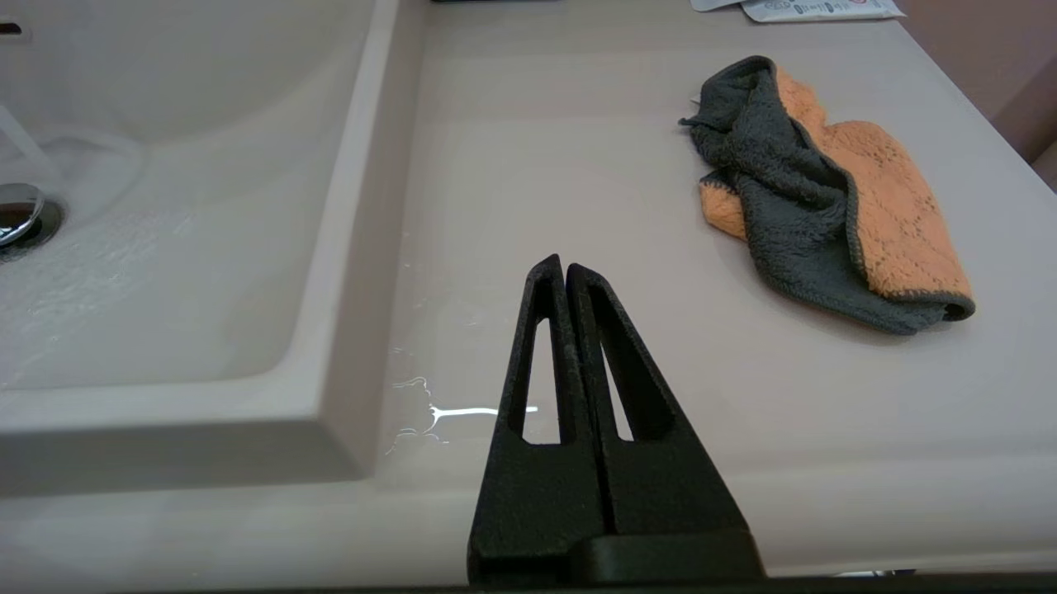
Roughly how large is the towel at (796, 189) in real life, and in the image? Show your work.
Real size ≈ 17.5 cm
Edges: (683, 119), (972, 297)
Size in pixels = √((972 − 683)² + (297 − 119)²) = 339 px
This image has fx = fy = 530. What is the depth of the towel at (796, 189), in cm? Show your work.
Depth = focal length × real size / size in pixels = 530 × 17.5 / 339 = 27.4 cm
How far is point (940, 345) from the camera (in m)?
0.252
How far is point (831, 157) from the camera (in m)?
0.288
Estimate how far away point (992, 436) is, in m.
0.228
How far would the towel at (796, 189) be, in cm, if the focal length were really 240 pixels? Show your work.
Depth = focal length × real size / size in pixels = 240 × 17.5 / 339 = 12.4 cm
